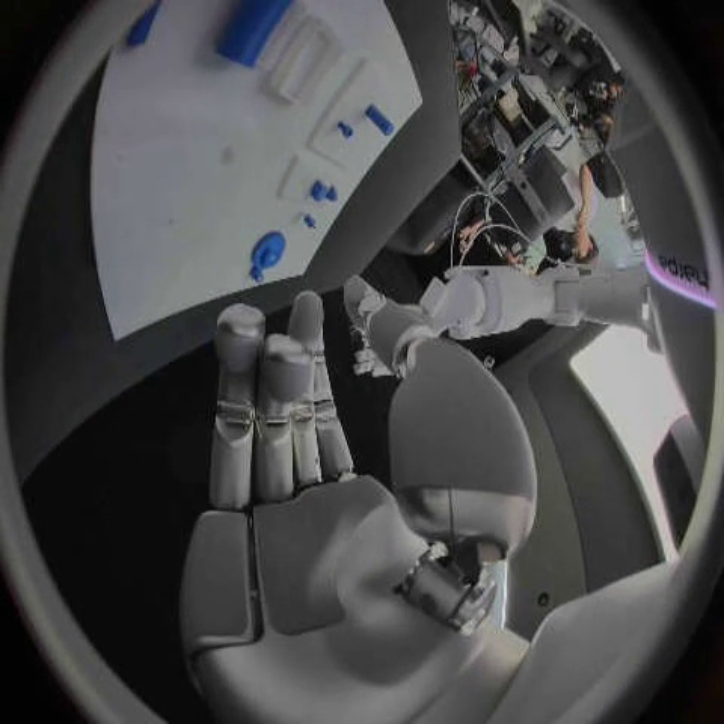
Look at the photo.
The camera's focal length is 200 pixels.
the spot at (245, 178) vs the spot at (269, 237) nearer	the spot at (245, 178)
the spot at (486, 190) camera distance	84.9 cm
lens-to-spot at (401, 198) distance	50.8 cm
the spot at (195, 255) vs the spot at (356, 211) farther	the spot at (356, 211)
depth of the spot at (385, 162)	32.0 cm
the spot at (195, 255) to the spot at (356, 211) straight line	34.9 cm
